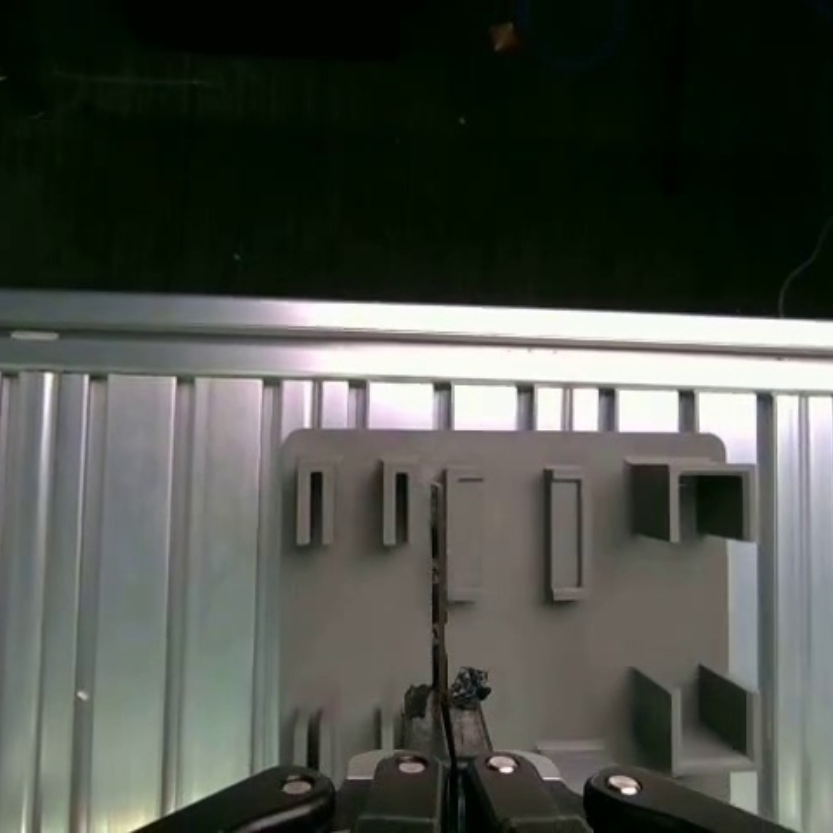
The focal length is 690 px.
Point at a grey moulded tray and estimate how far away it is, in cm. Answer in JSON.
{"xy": [585, 547], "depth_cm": 30.4}
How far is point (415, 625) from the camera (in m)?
0.310
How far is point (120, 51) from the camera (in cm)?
109.2
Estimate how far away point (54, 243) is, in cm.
107.3
